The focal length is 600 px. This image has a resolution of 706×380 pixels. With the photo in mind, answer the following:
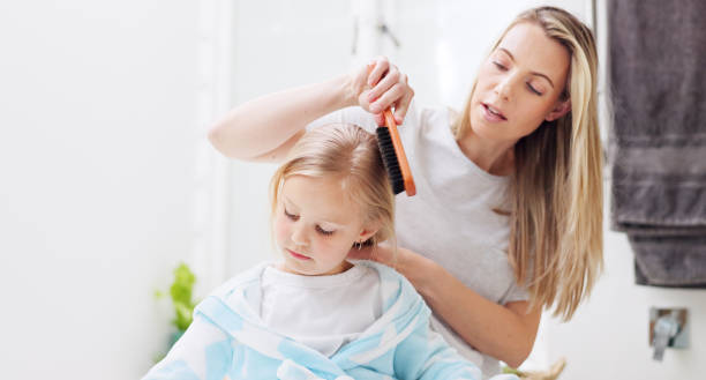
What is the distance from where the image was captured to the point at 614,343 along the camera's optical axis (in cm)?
144

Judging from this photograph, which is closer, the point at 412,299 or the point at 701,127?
the point at 412,299

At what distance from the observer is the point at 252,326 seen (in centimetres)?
79

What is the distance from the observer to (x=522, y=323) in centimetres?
111

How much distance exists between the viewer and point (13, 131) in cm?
107

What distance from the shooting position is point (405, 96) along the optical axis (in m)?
0.81

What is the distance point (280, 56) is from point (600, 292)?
4.00 feet

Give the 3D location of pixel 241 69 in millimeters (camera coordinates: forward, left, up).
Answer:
(1995, 368, 396)

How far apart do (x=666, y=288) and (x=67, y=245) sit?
1.30m

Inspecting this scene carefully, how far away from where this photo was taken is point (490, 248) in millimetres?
1109

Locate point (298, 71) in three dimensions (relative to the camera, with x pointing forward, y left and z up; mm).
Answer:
(2002, 182, 394)

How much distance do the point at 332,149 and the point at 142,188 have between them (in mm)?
899

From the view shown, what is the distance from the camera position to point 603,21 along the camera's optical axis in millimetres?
1377

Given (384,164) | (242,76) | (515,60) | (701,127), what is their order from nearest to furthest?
1. (384,164)
2. (515,60)
3. (701,127)
4. (242,76)

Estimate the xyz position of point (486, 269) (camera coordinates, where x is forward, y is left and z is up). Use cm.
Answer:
(111, -24, -15)

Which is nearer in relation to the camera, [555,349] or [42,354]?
[42,354]

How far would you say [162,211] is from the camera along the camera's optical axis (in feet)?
5.45

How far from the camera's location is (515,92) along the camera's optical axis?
1017 millimetres

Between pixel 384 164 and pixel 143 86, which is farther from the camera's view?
pixel 143 86

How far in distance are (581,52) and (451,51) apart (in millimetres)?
922

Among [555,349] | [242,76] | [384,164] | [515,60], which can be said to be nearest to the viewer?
[384,164]

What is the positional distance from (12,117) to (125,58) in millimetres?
443

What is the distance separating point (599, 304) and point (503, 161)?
506 mm
